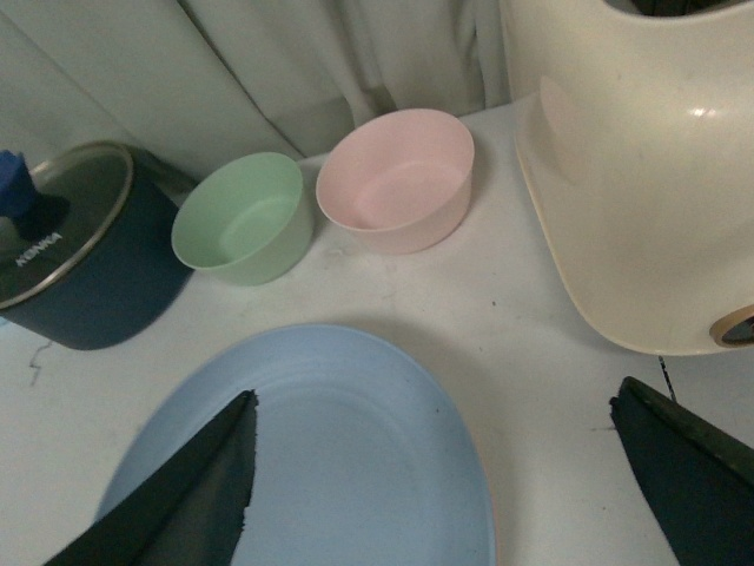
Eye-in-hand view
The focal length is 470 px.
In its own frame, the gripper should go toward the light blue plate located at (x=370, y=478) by 12 mm to the left and 151 mm down.
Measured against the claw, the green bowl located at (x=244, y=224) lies left.
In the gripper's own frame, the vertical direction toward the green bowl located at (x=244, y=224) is down.
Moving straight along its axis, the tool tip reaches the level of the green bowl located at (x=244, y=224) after 311 mm.
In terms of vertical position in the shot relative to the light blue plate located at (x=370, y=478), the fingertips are further up.
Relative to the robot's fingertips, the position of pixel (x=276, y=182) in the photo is higher.
